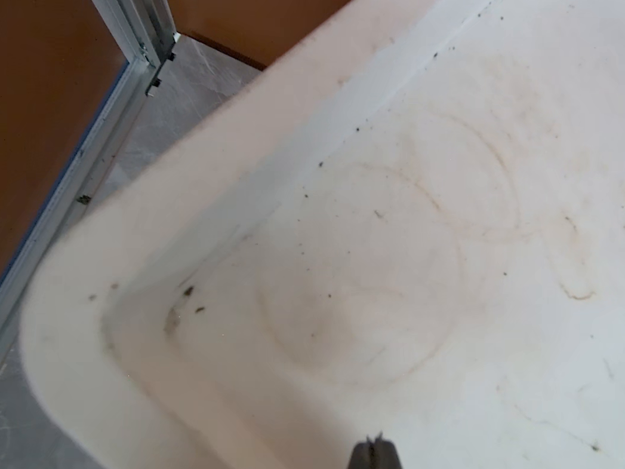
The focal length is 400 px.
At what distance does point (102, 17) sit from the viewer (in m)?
0.381

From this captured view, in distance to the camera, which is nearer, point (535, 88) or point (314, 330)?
point (314, 330)

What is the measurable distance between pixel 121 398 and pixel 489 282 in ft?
0.340

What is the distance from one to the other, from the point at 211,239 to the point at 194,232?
0.010 meters

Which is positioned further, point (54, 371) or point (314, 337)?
point (314, 337)

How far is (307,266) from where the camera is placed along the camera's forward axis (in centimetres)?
12.3

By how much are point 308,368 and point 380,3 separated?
0.316 feet

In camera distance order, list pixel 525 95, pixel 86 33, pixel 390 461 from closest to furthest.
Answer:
pixel 390 461 < pixel 525 95 < pixel 86 33

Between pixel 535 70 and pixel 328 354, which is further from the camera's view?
pixel 535 70

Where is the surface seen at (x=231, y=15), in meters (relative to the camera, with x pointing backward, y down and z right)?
(-0.373, -0.181, -0.068)

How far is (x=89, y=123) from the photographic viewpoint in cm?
41.3

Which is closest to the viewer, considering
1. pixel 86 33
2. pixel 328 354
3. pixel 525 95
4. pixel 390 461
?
pixel 390 461

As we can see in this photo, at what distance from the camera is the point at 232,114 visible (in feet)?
0.319

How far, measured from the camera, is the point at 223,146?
0.313 ft

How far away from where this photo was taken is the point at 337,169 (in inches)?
5.06

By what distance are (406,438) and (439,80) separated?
0.111m

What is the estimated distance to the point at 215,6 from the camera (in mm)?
372

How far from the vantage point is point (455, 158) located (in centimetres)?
13.2

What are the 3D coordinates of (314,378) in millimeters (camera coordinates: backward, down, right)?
(-116, 39, 1)

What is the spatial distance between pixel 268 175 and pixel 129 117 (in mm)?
337

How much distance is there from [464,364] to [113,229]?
0.328 ft

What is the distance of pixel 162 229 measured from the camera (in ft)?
0.298

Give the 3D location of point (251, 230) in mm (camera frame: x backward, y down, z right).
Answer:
(-122, -1, -17)
